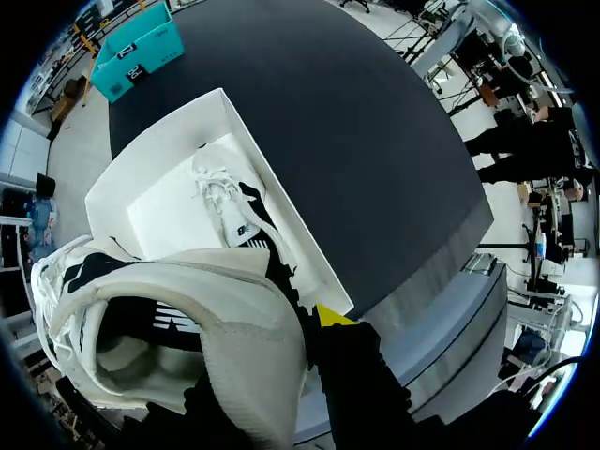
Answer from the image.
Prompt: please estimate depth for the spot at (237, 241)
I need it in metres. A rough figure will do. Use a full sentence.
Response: The camera is separated from the spot at (237, 241) by 0.28 m.

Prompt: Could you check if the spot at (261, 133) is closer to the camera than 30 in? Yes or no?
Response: yes

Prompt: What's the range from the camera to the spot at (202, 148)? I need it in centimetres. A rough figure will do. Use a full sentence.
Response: From where the picture was taken, the spot at (202, 148) is about 30 cm away.

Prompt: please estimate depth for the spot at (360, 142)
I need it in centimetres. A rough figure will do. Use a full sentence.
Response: The z-distance from the camera to the spot at (360, 142) is 40 cm.

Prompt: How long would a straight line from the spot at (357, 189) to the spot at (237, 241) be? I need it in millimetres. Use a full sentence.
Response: Measured in 3D, the distance from the spot at (357, 189) to the spot at (237, 241) is 265 mm.

